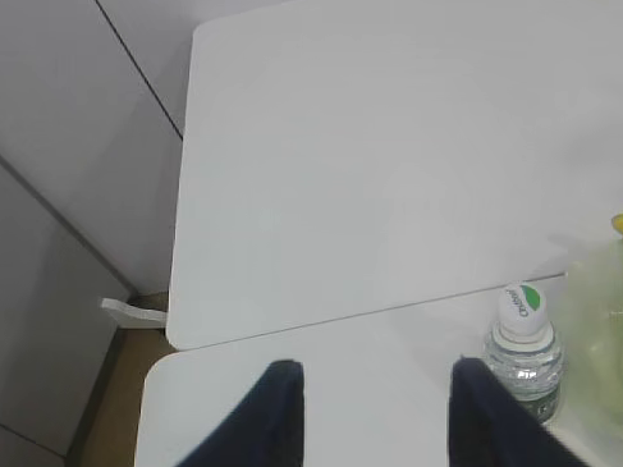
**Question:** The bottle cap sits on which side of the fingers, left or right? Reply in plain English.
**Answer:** From what I can see, right.

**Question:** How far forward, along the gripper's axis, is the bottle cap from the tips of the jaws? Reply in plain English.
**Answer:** Approximately 0.264 meters.

